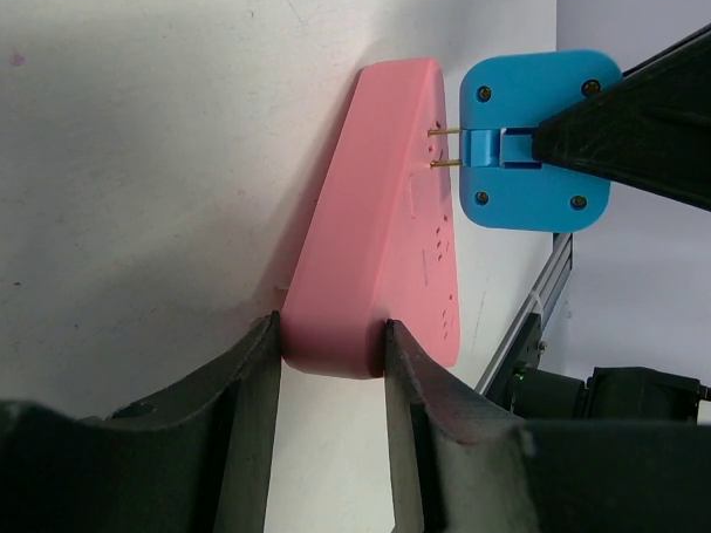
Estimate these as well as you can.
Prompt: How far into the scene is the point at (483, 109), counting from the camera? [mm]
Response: Approx. 171 millimetres

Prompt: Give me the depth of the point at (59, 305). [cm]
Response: Approx. 11.0 centimetres

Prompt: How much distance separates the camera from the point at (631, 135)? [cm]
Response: Approx. 14.9 centimetres

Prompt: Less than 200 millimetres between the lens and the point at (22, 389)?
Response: Yes

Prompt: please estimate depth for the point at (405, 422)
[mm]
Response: Approx. 85 millimetres

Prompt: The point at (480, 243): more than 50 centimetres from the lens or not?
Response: No

